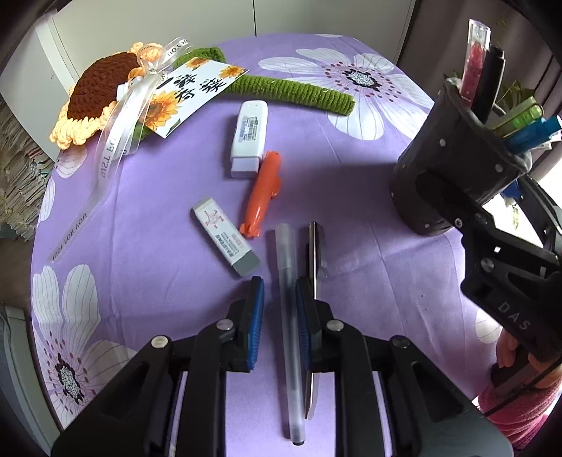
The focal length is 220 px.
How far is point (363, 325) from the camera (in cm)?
11.7
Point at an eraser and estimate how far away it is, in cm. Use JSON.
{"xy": [231, 243], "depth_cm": 12.7}
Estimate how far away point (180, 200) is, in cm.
14.9
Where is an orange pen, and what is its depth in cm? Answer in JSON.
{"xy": [268, 183], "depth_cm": 14.2}
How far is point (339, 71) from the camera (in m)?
0.22
